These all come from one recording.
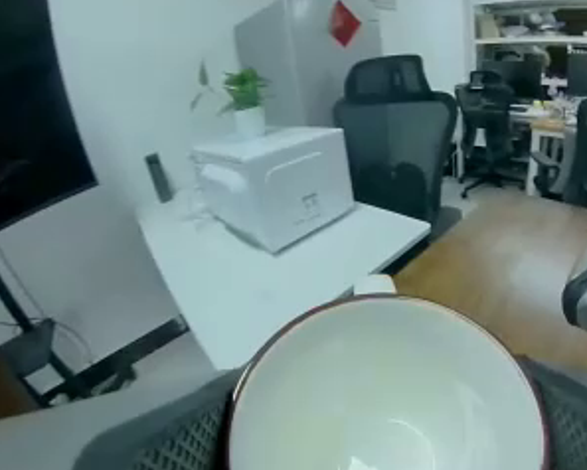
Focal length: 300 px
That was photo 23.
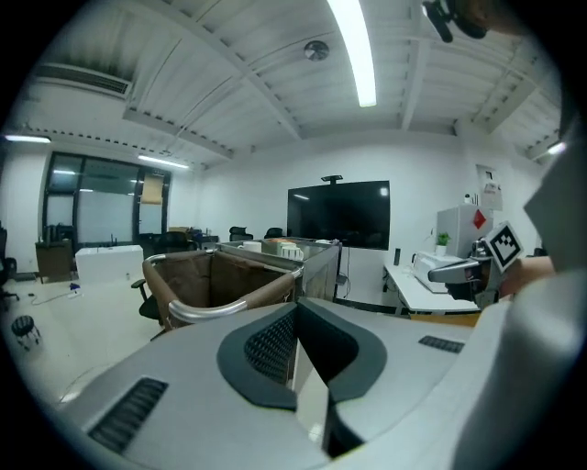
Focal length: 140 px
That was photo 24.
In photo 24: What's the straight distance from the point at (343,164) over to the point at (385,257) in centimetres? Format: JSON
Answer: {"answer_cm": 143.5}
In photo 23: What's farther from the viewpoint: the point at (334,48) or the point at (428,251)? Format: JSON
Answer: {"answer": "point at (334,48)"}
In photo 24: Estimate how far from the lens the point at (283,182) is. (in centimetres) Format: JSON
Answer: {"answer_cm": 227.8}
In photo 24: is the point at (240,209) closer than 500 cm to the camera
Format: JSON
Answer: {"answer": true}
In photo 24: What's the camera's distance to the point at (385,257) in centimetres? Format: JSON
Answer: {"answer_cm": 163.7}
